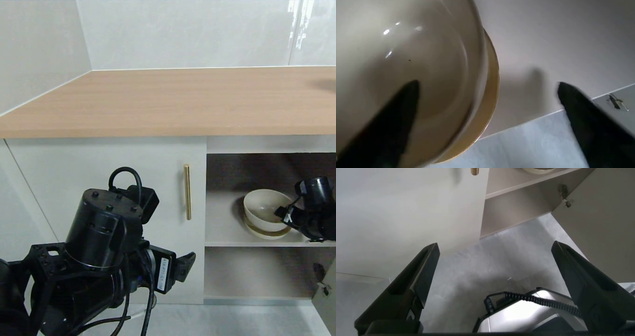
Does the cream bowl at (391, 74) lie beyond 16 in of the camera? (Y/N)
N.

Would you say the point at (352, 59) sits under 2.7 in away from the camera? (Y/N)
N.

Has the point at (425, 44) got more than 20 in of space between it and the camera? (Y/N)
N.

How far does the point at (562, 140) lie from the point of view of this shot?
21.0 in.

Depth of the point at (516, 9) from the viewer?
7.5 in.

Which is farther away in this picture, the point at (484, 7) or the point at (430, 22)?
The point at (484, 7).

